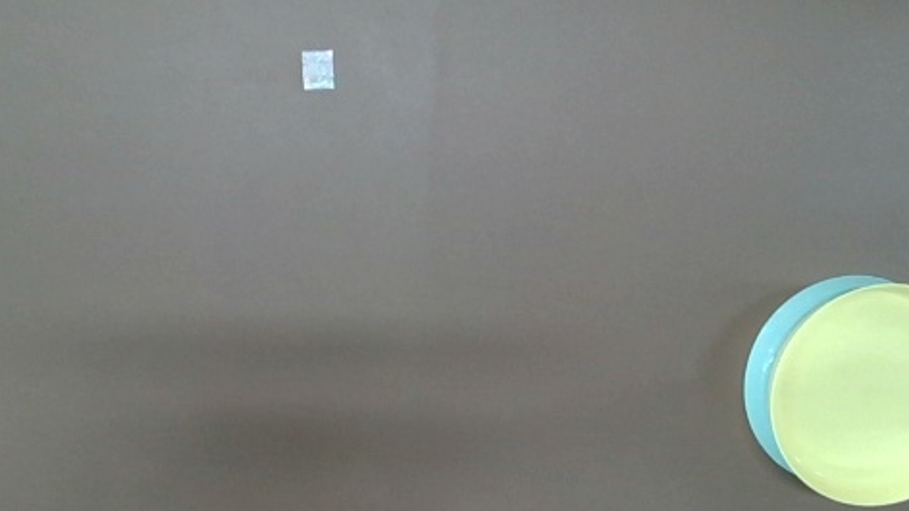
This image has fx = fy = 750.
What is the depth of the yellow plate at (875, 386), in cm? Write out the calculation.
Actual span ≈ 18.2 cm
Edges: (875, 286), (875, 504)
Span in the image = 504 − 286 = 218 px
Depth = focal length × actual span ÷ span in the image = 750 × 18.2 ÷ 218 = 62.6 cm
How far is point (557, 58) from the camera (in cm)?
58.4
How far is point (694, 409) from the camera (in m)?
0.624
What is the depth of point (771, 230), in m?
0.609
